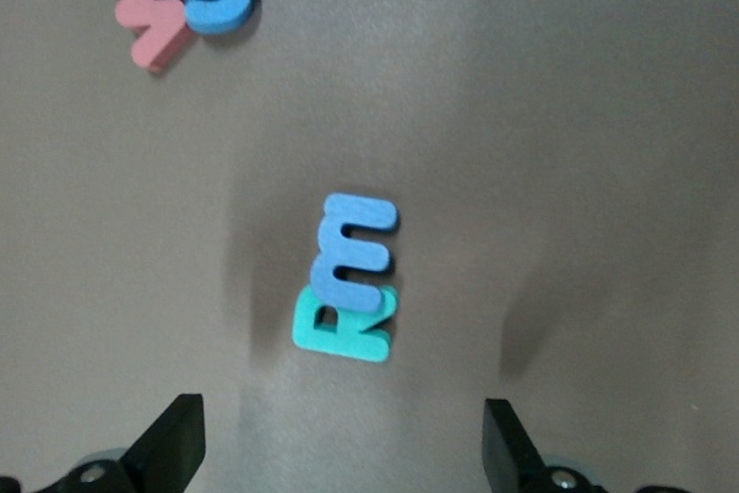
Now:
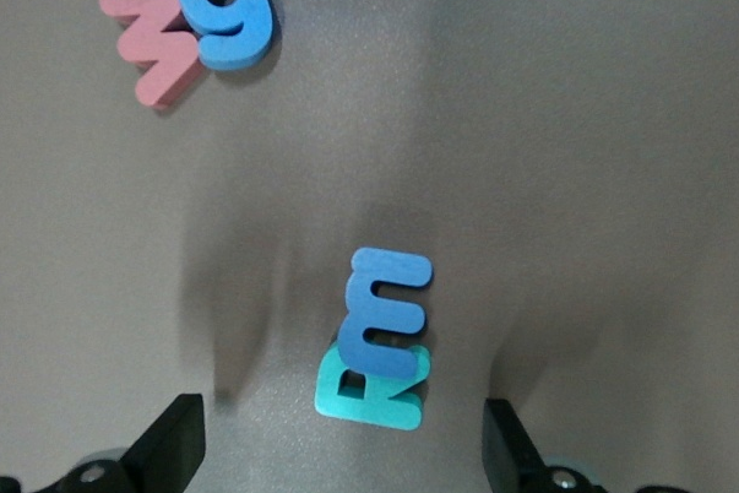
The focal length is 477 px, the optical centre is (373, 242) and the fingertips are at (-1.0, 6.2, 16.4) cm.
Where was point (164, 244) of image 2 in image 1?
[160, 194]
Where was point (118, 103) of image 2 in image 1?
[117, 66]
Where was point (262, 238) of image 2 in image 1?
[246, 187]
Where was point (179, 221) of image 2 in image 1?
[173, 173]
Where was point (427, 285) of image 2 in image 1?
[393, 228]
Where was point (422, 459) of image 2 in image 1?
[391, 390]
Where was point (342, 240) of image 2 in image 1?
[317, 188]
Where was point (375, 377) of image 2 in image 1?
[346, 312]
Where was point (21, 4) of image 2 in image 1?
out of view
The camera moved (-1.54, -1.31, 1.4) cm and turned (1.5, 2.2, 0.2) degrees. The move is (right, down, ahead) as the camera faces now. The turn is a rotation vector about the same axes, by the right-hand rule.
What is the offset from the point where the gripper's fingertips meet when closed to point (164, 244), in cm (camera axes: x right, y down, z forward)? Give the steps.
Same point in image 1: (160, 194)
Lens distortion: small
Corrected for the turn = (160, 194) rotated by (-1.5, -2.2, -0.2) degrees = (138, 207)
Disparity in y = 207 - 244 = -37 px
Pixels from centre = 207 - 242 = -35 px
Depth = (focal length · move down - pixels from centre · move ahead) / disparity = (477 · (-1.31) - (-35) · 1.4) / (-37) = (-624.87 - (-49)) / (-37) = -575.87 / (-37) = 15.6 cm
Right of the camera = (x - centre x) · depth / focal length = (164 - 373) · 15.6 / 477 = -6.8 cm
Down from the camera = (y - centre y) · depth / focal length = (244 - 242) · 15.6 / 477 = 0.1 cm
From the fingertips = (right, down, depth) - fingertips = (-6.8, 0.1, 15.6) - (-1.0, 6.2, 16.4) = (-5.8, -6.1, -0.8) cm
Is that point where the fingertips would close? no
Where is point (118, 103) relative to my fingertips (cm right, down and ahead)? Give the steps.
Same point in image 1: (117, 66)
Lens distortion: small
Corrected for the turn = (117, 66) rotated by (-1.5, -2.2, -0.2) degrees = (95, 77)
Disparity in y = 77 - 103 = -26 px
Pixels from centre = 77 - 242 = -165 px
Depth = (focal length · move down - pixels from centre · move ahead) / disparity = (477 · (-1.31) - (-165) · 1.4) / (-26) = (-624.87 - (-231)) / (-26) = -393.87 / (-26) = 15.1 cm
Right of the camera = (x - centre x) · depth / focal length = (118 - 373) · 15.1 / 477 = -8.1 cm
Down from the camera = (y - centre y) · depth / focal length = (103 - 242) · 15.1 / 477 = -4.4 cm
From the fingertips = (right, down, depth) - fingertips = (-8.1, -4.4, 15.1) - (-1.0, 6.2, 16.4) = (-7.1, -10.6, -1.3) cm
Is that point where the fingertips would close? no
